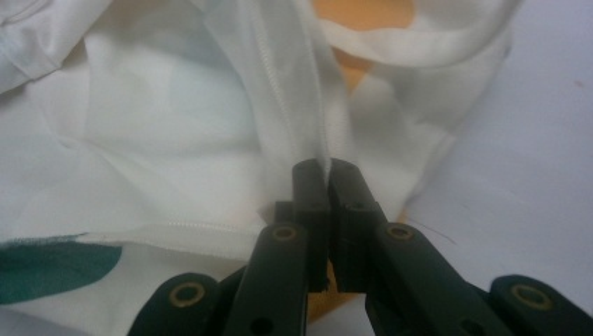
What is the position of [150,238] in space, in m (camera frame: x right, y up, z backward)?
(-0.072, -0.035, -0.149)

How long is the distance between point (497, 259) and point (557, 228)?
33 mm

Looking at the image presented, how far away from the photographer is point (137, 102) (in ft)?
0.653

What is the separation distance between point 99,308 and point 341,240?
0.138m

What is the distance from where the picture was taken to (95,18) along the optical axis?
0.210 m

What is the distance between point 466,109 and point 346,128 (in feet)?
0.234

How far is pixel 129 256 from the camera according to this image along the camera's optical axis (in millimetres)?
156

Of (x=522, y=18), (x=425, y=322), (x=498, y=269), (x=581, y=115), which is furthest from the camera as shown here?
(x=522, y=18)

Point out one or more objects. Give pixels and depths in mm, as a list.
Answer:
- bag [326,171]: 104 mm

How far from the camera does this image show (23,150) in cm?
20.2

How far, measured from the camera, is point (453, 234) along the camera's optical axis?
0.146 metres

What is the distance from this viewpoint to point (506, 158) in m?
0.157

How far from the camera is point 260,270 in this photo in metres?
0.061

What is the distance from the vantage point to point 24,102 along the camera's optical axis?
21.9 centimetres

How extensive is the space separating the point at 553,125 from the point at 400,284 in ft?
0.529

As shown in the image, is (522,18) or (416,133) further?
(522,18)

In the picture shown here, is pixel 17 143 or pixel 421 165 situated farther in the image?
pixel 17 143

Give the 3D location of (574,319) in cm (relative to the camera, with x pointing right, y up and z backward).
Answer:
(4.7, -2.6, -5.1)
